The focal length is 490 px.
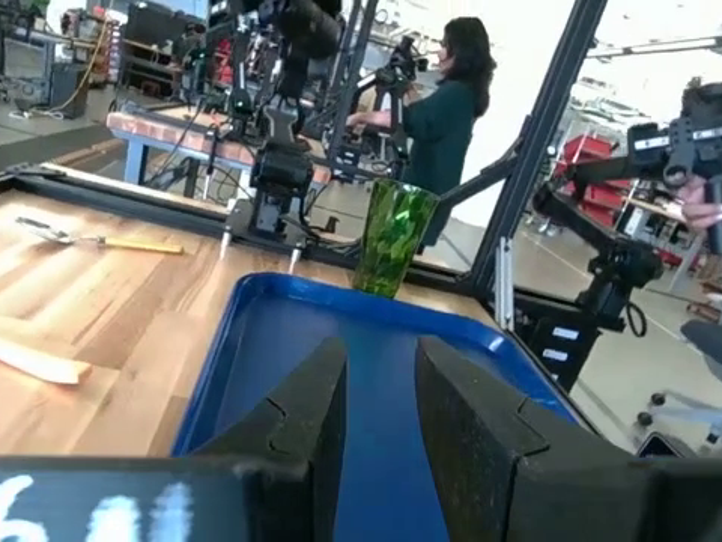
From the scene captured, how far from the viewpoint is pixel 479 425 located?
0.228 feet

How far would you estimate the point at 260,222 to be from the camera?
0.755 meters

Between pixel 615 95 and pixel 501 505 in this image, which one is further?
pixel 615 95

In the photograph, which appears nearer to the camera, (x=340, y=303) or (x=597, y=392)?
(x=340, y=303)

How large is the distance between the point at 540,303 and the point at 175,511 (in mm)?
886

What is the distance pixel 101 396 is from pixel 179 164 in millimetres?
1468

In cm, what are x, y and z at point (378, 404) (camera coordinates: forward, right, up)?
(44.7, 1.5, -12.2)

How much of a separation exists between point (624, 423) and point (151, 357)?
277.5 centimetres

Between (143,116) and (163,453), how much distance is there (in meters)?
1.604

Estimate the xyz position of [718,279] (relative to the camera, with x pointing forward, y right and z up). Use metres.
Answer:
(4.277, 3.068, -0.072)

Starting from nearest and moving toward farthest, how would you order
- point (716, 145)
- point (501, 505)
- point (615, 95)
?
1. point (501, 505)
2. point (716, 145)
3. point (615, 95)

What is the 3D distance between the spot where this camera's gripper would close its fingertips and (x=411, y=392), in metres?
0.390

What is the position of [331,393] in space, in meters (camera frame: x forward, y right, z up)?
(0.076, -0.005, -0.019)

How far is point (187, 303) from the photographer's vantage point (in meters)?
0.520

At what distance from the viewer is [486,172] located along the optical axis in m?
0.774

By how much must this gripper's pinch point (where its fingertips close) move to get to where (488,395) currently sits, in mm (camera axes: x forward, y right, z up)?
(-33, 14, 0)

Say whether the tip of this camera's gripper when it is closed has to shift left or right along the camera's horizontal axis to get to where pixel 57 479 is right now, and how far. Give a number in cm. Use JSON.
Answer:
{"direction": "left", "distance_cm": 2.7}

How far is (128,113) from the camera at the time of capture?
1.620 meters

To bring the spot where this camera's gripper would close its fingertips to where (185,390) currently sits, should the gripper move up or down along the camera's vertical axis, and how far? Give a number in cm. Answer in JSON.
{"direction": "down", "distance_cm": 7.6}

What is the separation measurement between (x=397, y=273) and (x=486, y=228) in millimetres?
204

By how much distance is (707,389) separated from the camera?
3.363m

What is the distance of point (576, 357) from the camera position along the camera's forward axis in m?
0.898

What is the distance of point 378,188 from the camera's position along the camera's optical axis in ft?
2.210

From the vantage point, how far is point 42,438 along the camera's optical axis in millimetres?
299

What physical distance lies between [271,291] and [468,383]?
0.538m

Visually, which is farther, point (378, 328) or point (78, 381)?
point (378, 328)

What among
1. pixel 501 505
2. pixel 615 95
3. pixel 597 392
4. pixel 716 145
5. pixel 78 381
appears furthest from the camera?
pixel 615 95
